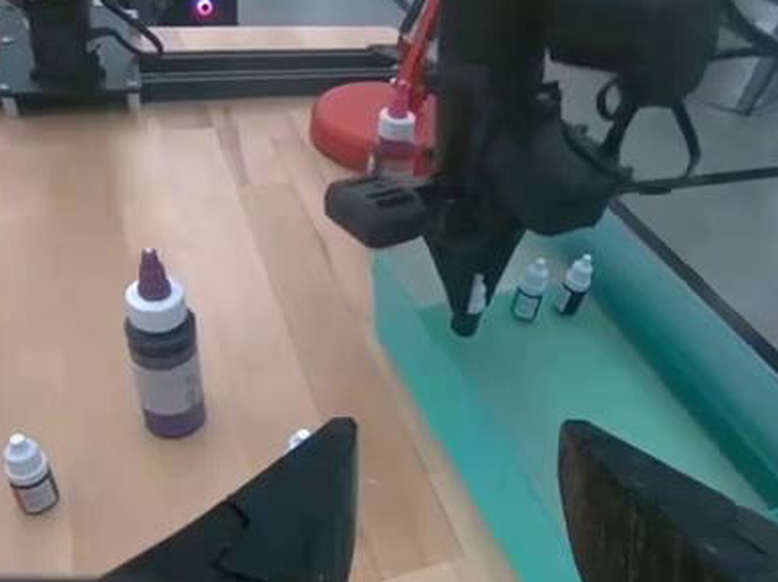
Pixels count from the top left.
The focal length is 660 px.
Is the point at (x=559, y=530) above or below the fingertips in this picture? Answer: below
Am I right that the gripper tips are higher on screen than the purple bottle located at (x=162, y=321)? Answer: nope
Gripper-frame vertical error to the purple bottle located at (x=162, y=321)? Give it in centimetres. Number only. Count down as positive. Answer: 4.2
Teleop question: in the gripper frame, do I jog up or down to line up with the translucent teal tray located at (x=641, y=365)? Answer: down
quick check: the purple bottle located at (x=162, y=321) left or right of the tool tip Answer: left
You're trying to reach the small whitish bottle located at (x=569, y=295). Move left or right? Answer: right
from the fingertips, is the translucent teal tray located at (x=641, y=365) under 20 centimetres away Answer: nope
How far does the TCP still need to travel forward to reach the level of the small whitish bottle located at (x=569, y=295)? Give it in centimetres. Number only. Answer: 37.0
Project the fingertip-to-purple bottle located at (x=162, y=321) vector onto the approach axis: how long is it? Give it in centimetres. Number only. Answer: 20.4
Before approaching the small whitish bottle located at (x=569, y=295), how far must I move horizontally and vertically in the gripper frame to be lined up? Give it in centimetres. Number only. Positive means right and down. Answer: (11.7, 7.5)
